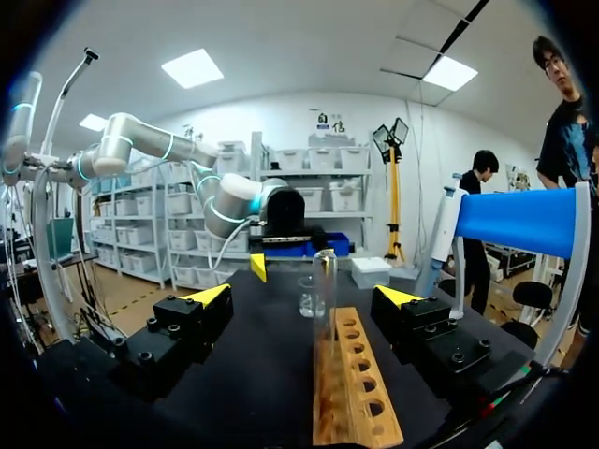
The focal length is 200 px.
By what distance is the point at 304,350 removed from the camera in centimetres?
29.2

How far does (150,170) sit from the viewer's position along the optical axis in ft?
6.450

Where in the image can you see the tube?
[325, 291]

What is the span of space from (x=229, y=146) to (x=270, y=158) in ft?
1.803

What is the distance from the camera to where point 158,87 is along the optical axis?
1.659 meters

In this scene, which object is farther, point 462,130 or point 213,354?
point 462,130

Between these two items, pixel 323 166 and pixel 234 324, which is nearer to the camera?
pixel 234 324

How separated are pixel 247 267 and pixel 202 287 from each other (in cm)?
60.6

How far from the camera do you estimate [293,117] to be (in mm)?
2366

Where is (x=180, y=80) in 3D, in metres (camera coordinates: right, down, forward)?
(-1.510, -1.686, 1.616)

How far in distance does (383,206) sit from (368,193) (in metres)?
0.319

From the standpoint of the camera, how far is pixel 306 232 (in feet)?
1.161

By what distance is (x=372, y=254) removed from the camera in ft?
6.316

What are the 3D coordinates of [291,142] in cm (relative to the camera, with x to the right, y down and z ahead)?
(-15.2, -96.4, 237.9)

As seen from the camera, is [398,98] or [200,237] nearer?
[200,237]

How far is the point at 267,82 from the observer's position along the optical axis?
209.6cm

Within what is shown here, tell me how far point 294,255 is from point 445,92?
9.835ft

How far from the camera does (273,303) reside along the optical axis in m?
0.484
